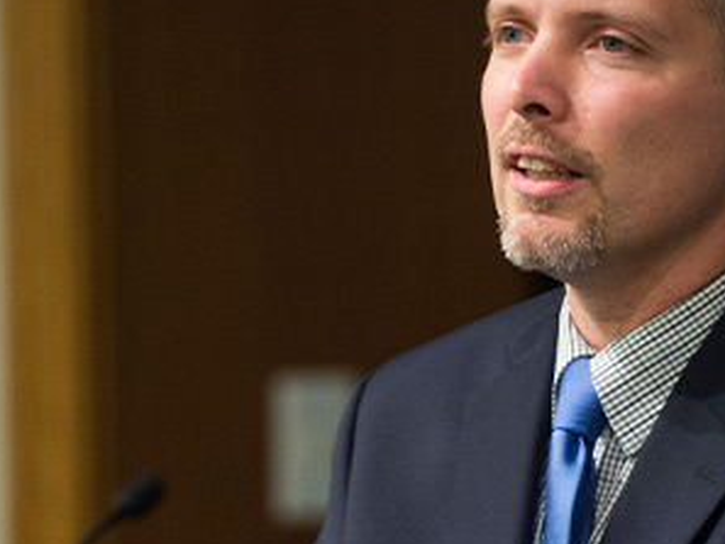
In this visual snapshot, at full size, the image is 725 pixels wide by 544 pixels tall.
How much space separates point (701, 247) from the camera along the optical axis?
337 centimetres

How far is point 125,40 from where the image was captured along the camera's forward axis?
27.5 feet

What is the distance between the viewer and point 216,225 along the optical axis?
8611 mm

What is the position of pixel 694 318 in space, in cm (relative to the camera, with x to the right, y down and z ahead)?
(23, 3, 338)

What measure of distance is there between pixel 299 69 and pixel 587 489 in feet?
18.0

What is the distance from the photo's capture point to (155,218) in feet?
27.9

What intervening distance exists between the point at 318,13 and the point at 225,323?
63 centimetres

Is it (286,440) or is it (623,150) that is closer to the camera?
(623,150)

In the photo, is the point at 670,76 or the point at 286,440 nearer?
the point at 670,76

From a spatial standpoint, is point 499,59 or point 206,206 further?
point 206,206

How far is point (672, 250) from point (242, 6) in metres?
5.33

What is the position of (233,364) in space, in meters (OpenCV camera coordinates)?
(-0.23, 0.17, 8.64)

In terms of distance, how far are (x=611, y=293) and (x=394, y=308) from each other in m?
5.65

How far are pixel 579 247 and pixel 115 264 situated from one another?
5164mm

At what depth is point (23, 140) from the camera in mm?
8371

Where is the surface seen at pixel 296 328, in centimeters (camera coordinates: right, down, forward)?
(-12, 10, 882)

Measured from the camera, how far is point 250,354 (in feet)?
28.5

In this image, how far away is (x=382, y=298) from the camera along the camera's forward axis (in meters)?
9.01

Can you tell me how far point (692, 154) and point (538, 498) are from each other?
0.29 m

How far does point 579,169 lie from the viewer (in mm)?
3258

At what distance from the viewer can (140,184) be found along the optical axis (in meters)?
8.45
